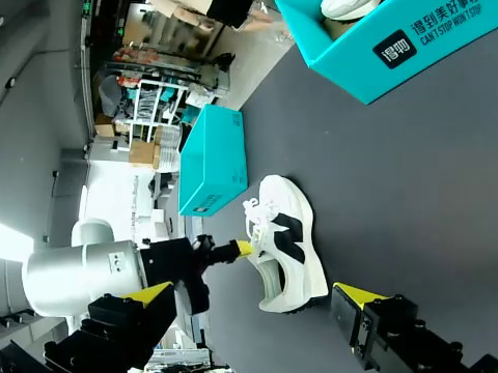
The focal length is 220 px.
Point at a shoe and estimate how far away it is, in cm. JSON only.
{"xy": [289, 254], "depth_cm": 36.8}
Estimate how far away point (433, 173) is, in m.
0.22
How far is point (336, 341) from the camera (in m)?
0.33
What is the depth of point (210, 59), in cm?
314.5
